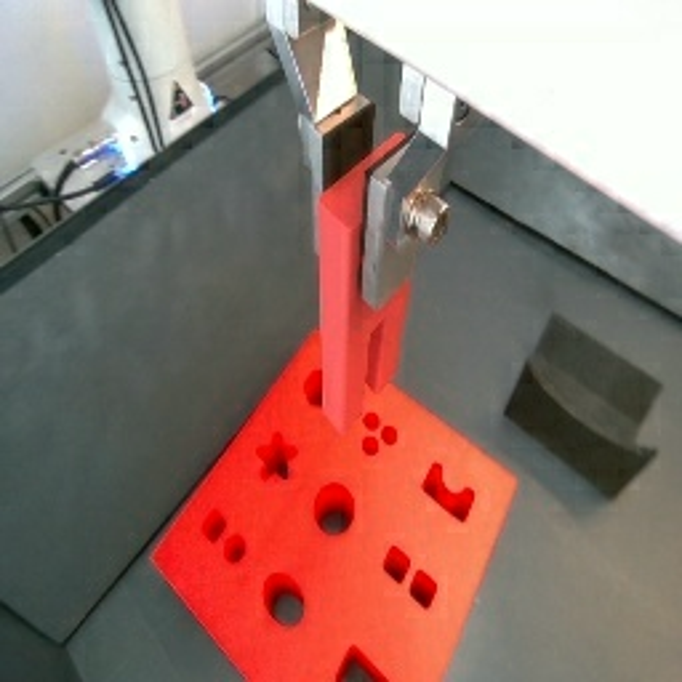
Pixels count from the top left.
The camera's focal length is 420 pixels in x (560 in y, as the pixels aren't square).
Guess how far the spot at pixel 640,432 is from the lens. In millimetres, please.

roughly 445 mm

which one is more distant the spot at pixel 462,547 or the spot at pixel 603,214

the spot at pixel 603,214

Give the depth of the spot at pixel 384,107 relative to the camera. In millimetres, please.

roughly 569 mm

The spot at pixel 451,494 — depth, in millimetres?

roughly 373 mm

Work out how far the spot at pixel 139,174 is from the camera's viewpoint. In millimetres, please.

roughly 417 mm

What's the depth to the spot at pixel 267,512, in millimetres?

roughly 366 mm

